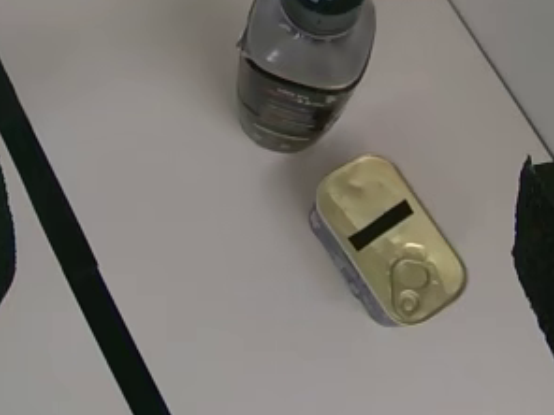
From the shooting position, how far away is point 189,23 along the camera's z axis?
0.50 m

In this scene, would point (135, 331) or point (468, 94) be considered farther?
point (468, 94)

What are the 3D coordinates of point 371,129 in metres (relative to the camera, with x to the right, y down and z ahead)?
(0.064, -0.053, 0.495)

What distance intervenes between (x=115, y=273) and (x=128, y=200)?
1.79 inches

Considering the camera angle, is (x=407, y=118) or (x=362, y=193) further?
(x=407, y=118)

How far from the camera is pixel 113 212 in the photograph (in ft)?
1.51

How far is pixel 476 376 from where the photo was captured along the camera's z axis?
1.517 ft

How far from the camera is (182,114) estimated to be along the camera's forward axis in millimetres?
482

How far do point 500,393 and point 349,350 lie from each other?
99 mm

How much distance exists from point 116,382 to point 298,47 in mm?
221

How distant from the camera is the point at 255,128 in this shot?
0.46 meters

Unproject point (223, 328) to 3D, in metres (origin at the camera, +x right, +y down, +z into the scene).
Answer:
(-0.031, 0.071, 0.453)

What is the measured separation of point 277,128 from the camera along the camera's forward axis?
17.13 inches

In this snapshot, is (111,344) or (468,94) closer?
(111,344)

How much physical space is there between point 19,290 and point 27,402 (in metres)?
0.06

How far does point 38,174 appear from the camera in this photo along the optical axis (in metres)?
0.46

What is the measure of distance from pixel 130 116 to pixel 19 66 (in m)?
0.08

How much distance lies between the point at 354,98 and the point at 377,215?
10.4 centimetres

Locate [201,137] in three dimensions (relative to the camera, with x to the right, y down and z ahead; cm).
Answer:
(-4.9, -4.6, 48.0)

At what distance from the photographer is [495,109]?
1.671 feet

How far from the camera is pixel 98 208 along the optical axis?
1.514 feet
